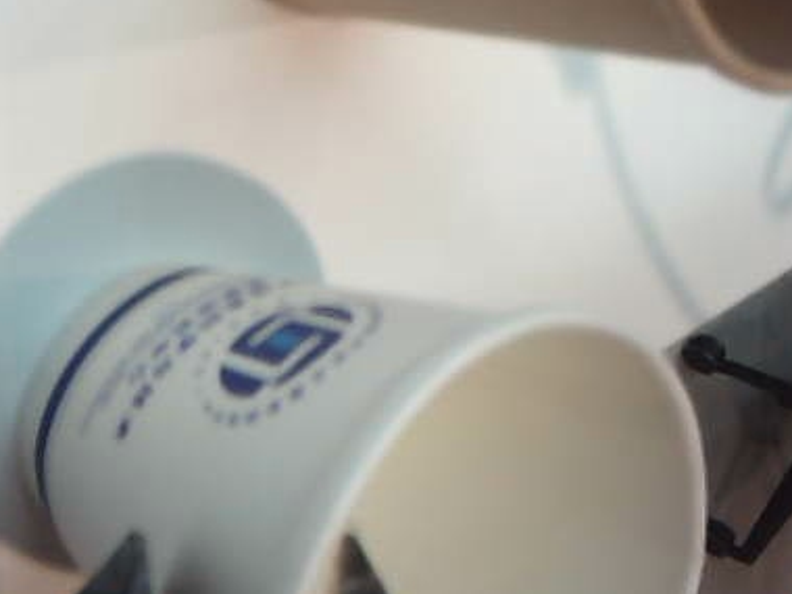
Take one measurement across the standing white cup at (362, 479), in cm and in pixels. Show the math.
True span ≈ 10.2 cm
Endpoints: (28, 479), (703, 479)
Span in the image = 703 − 28 = 675 px
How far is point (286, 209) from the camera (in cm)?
18.6
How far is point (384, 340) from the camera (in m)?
0.109
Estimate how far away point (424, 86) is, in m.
0.205
